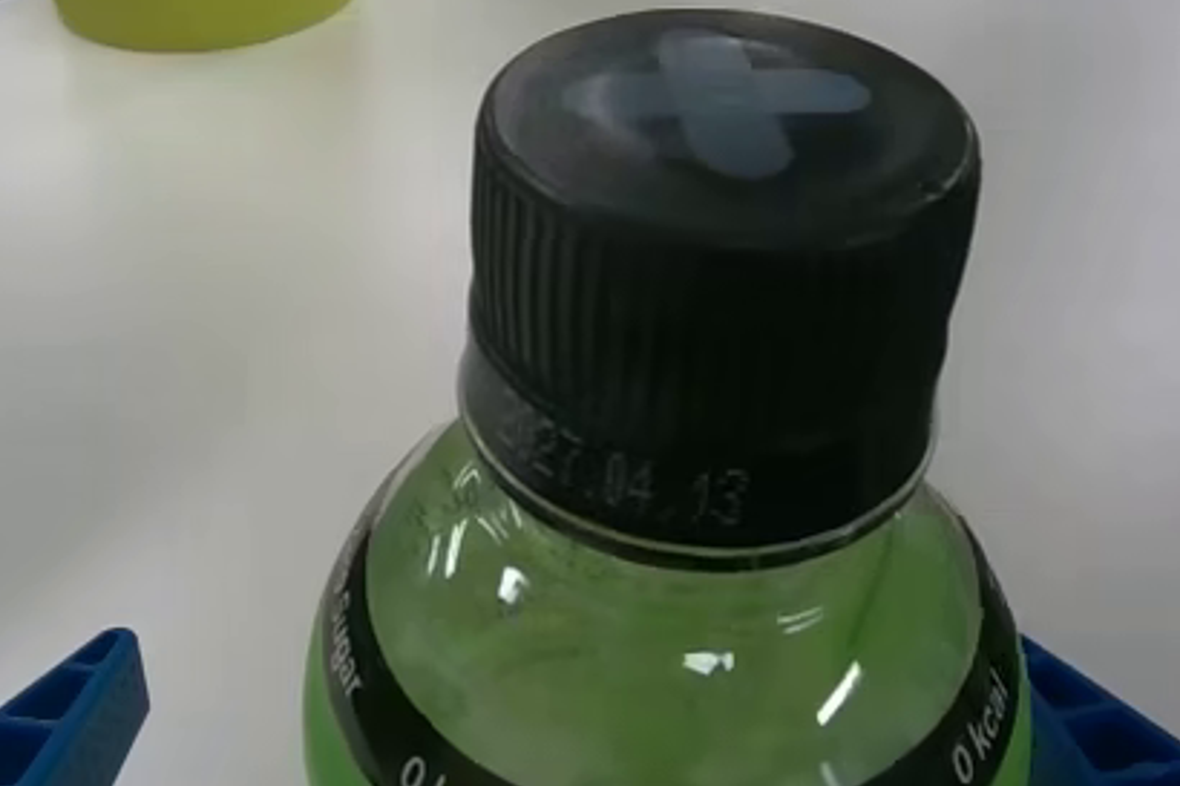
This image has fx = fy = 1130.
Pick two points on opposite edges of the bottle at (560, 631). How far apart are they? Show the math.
Real size ≈ 5.6 cm
Edges: (315, 631), (1014, 631)
Size in pixels = 1014 - 315 = 699 px
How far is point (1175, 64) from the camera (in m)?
0.543
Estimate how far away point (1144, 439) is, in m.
0.343
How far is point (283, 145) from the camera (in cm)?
47.4
